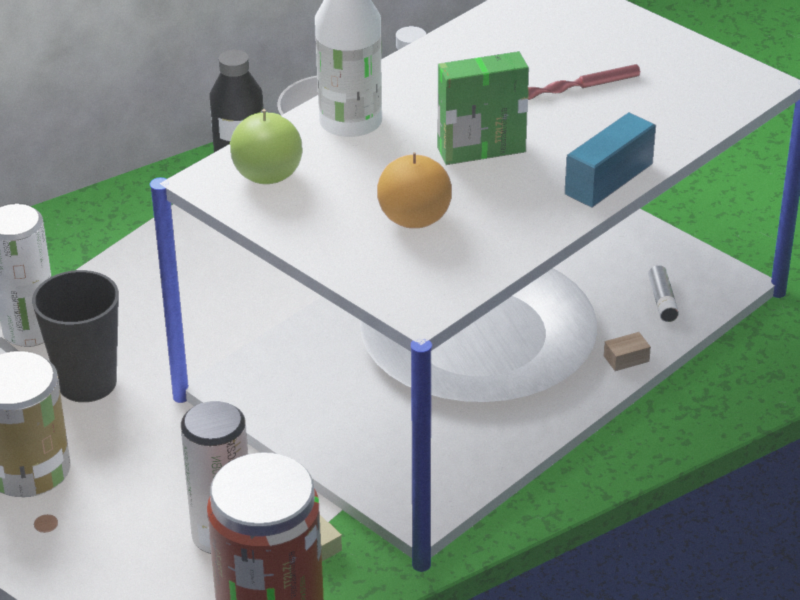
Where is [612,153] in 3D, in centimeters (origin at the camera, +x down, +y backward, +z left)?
(-12.1, -169.5, -17.5)

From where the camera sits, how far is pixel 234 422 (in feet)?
5.47

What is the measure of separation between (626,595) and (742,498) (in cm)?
26.0

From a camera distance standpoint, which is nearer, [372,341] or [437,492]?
[437,492]

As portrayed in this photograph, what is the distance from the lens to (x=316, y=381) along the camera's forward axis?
1.89m

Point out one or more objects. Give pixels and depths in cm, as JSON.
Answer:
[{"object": "can", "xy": [21, 272], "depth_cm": 188.9}, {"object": "jar", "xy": [265, 530], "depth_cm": 156.6}]

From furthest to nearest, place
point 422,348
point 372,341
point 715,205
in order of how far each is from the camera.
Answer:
point 715,205, point 372,341, point 422,348

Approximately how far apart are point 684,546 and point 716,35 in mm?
819

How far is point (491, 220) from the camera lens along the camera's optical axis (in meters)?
1.70

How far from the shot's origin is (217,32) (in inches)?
91.26

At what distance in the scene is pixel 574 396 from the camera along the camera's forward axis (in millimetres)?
1869

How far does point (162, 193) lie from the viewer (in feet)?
5.70

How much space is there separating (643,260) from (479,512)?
1.260 ft

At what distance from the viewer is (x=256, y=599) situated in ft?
5.28

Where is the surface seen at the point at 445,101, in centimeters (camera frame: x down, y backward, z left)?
(-16.5, -171.8, -3.8)

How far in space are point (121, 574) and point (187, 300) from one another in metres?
0.36

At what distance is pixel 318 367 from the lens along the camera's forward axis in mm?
1903

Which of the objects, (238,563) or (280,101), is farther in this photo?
(280,101)
